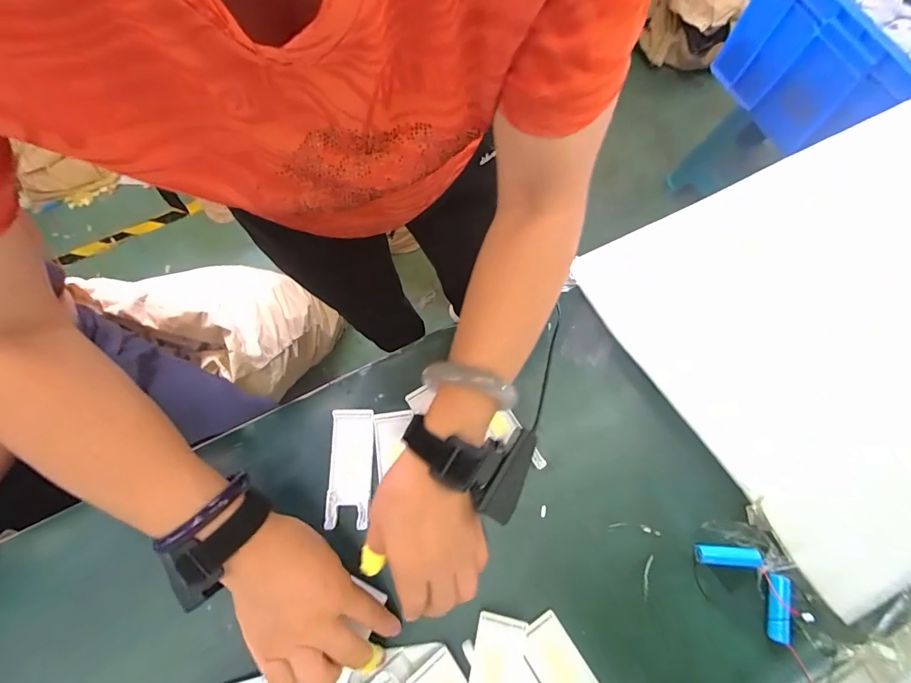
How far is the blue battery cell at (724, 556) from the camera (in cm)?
36.7
